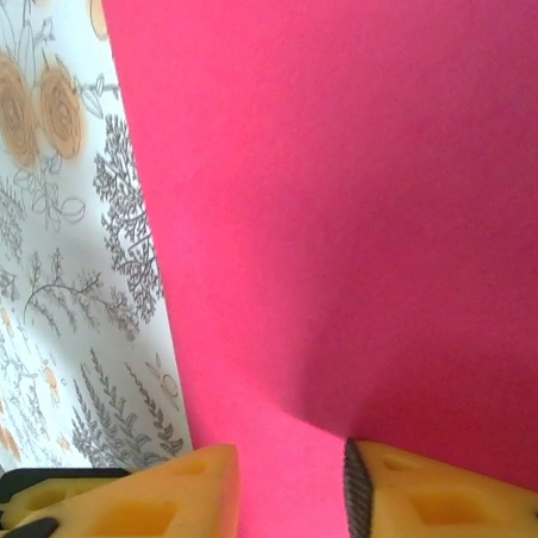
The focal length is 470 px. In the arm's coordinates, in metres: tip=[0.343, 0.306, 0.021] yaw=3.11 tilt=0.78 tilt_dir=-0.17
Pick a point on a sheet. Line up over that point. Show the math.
Sheet: at (26, 211)
Spot straight below the gripper: (323, 442)
Offset right in the picture: about -0.155 m
Offset up in the picture: about 0.032 m
Picture right, in the arm's axes = (cos(yaw), sin(yaw)) = (cos(3.11), sin(3.11)) = (-1.000, 0.032)
Picture up, in the arm's axes = (-sin(yaw), cos(yaw)) = (-0.032, -1.000)
Move = offset right * picture right + offset up * picture up = -0.155 * (-1.000, 0.032) + 0.032 * (-0.032, -1.000) = (0.154, -0.037) m
New position = tip + move = (0.343, 0.306) + (0.154, -0.037) = (0.497, 0.269) m
Length of the move = sqrt(0.154^2 + (-0.037)^2) = 0.158 m
Already lined up (within 0.02 m)? 0.158 >= 0.02, so no
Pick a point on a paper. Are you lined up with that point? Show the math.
Paper: at (377, 177)
Spot straight below the gripper: (323, 442)
Offset right in the picture: about 0.011 m
Offset up in the picture: about 0.056 m
Picture right, in the arm's axes = (cos(yaw), sin(yaw)) = (cos(3.11), sin(3.11)) = (-1.000, 0.032)
Picture up, in the arm's axes = (-sin(yaw), cos(yaw)) = (-0.032, -1.000)
Move = offset right * picture right + offset up * picture up = 0.011 * (-1.000, 0.032) + 0.056 * (-0.032, -1.000) = (-0.013, -0.056) m
New position = tip + move = (0.343, 0.306) + (-0.013, -0.056) = (0.330, 0.250) m
Length of the move = sqrt((-0.013)^2 + (-0.056)^2) = 0.057 m
Lined up (within 0.02 m)? 0.057 >= 0.02, so no
